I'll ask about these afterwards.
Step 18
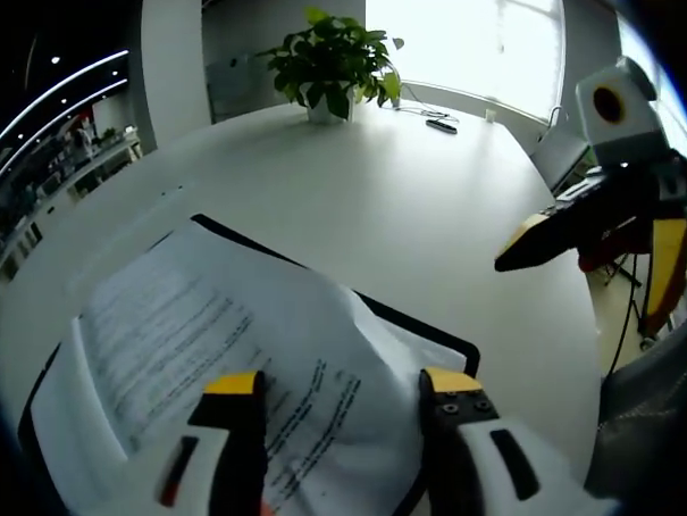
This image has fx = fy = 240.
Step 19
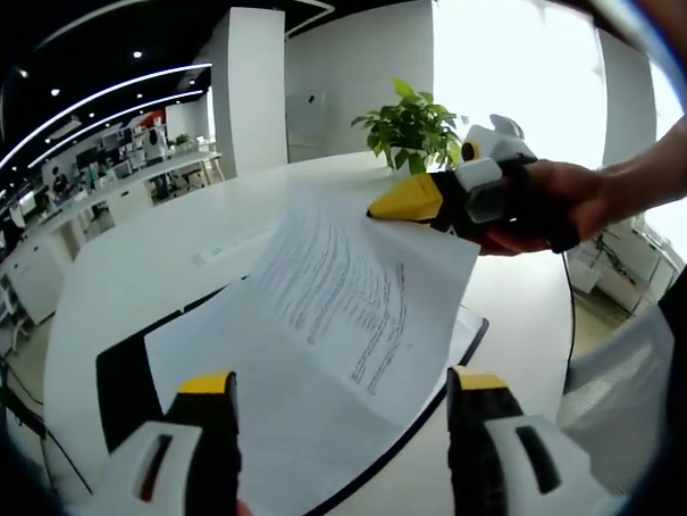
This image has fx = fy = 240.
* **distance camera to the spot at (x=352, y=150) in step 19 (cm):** 285
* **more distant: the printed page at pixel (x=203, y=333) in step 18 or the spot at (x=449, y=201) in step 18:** spot at (x=449, y=201) in step 18
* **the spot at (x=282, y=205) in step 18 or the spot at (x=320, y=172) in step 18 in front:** spot at (x=282, y=205) in step 18
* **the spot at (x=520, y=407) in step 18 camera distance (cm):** 10
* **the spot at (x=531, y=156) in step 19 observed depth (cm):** 15
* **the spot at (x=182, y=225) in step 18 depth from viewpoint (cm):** 24
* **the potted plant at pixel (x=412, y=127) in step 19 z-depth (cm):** 68
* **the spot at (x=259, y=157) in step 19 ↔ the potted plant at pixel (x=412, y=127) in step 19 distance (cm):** 241
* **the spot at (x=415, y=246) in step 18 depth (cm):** 21
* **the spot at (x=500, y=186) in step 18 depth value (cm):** 33
